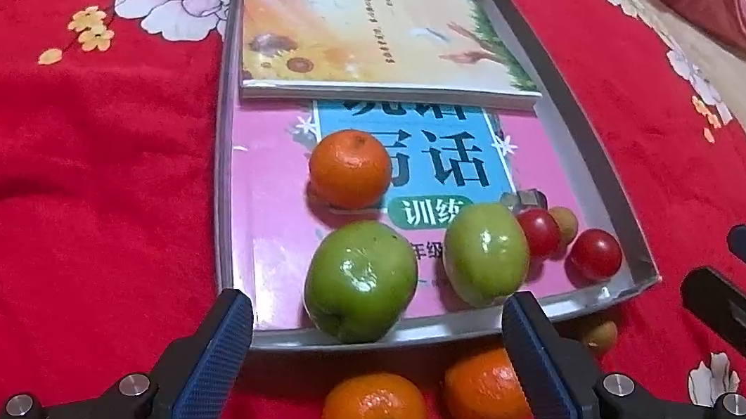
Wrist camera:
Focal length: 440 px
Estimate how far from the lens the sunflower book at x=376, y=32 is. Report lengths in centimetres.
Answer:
29.1cm
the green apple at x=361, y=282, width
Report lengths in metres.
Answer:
0.040m
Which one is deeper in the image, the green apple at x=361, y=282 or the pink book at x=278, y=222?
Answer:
the pink book
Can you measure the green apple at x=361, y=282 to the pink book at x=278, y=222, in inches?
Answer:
2.5in
